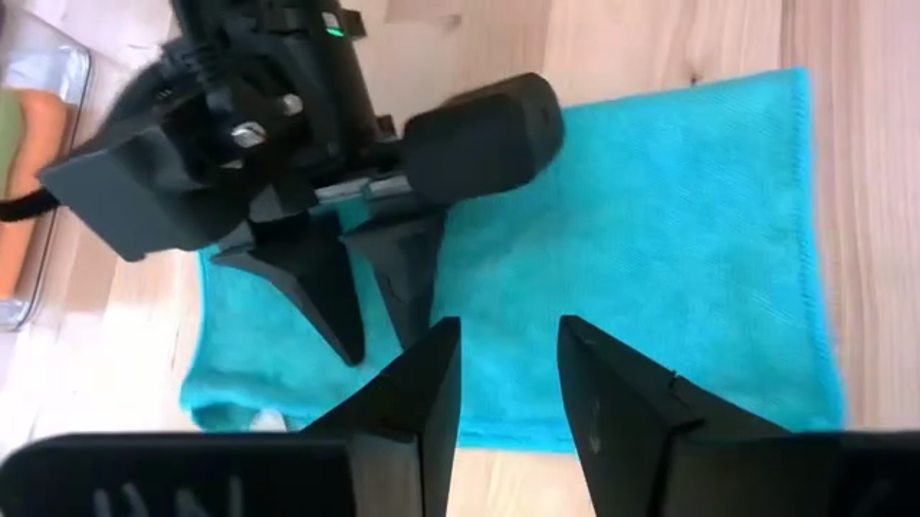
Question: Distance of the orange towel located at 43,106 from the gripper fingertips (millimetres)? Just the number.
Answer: 417

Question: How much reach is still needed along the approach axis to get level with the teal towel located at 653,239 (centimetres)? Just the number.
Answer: 8.5

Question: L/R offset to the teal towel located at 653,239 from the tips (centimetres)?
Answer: right by 6.7

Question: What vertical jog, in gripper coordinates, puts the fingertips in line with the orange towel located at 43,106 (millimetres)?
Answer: up by 48

